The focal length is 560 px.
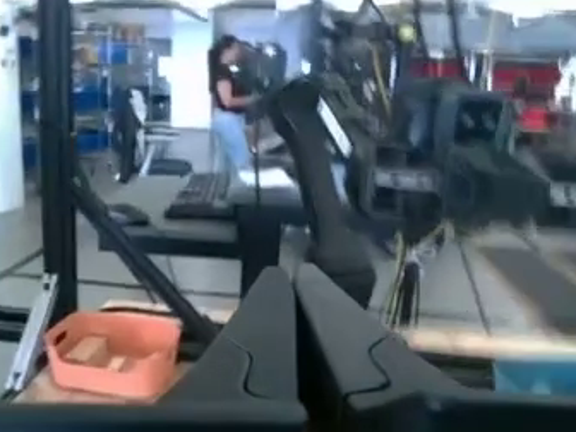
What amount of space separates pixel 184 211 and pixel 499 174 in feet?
3.465

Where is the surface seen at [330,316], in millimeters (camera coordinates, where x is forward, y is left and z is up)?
(83, -6, -15)

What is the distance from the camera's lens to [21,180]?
416.9cm

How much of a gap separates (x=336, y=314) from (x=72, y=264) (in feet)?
2.356

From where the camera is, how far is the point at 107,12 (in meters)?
4.118

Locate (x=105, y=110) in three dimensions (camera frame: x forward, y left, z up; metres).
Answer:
(3.905, 1.341, 0.770)

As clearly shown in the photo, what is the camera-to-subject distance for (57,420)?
3.4cm

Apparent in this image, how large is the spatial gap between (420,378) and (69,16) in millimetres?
724

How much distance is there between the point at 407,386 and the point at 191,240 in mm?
1224

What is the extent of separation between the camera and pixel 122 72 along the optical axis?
4173mm

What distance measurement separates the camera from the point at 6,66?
3934 mm

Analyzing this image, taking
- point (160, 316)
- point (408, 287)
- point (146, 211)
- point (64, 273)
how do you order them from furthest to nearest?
point (408, 287) > point (146, 211) > point (160, 316) > point (64, 273)

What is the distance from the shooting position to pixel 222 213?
1.359 meters

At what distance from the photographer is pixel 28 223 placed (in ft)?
13.211

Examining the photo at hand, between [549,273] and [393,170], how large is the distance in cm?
352.3

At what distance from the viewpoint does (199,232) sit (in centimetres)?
128.7

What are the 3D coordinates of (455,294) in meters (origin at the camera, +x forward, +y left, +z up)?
(3.127, -0.888, -0.420)

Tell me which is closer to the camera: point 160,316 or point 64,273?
point 64,273

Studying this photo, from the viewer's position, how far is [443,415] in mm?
45

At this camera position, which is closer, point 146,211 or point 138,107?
point 146,211

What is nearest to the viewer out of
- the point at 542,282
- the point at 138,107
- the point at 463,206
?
the point at 463,206

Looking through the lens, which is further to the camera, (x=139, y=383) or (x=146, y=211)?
(x=146, y=211)

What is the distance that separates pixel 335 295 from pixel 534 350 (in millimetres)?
861
